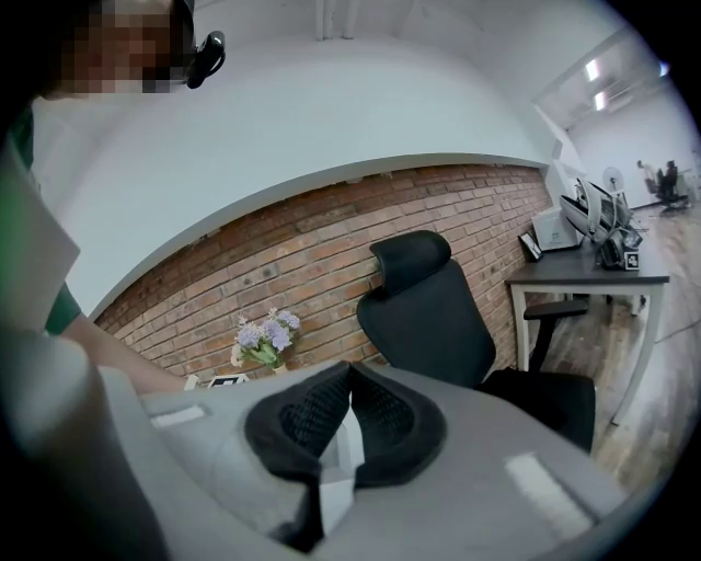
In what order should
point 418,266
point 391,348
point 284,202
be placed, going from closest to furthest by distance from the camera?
point 391,348, point 418,266, point 284,202

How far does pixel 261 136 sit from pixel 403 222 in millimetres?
648

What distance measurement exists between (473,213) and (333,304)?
83.6 centimetres

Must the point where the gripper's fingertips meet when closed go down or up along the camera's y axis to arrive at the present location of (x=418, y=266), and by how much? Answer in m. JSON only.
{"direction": "up", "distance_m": 0.094}

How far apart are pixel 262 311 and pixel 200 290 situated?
0.285 metres

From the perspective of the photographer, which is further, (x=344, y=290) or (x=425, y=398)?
(x=344, y=290)

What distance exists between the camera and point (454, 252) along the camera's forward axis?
68.1 centimetres

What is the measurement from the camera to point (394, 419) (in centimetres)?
6.4

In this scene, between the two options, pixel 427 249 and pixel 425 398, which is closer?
pixel 425 398

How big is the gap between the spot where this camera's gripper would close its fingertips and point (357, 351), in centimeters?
54.5

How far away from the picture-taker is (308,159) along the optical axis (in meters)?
0.464

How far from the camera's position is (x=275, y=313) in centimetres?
49.6

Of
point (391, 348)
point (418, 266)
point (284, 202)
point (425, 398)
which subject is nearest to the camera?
point (425, 398)

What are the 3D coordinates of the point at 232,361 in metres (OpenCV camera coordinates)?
(-0.398, 0.274, 0.448)

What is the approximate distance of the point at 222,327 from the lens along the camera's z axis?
1.747ft

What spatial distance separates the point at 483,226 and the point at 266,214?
1.041m

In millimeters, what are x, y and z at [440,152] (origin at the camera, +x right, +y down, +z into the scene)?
(375, -535, 547)

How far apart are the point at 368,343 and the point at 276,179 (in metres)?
0.660

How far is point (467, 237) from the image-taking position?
69.8 cm

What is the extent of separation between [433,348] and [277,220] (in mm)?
704

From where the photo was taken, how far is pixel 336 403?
89 millimetres

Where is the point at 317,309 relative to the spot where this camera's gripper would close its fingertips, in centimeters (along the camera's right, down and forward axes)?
(-12.0, 5.8, 48.2)

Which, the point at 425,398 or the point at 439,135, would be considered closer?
the point at 425,398

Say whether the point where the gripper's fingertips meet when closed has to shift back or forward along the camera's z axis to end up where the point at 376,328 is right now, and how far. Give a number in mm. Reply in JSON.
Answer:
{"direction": "forward", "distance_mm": 323}

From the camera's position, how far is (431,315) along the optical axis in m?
0.507

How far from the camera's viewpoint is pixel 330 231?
0.607 m

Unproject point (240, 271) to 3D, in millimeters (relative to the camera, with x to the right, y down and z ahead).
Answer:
(-421, -30, 553)
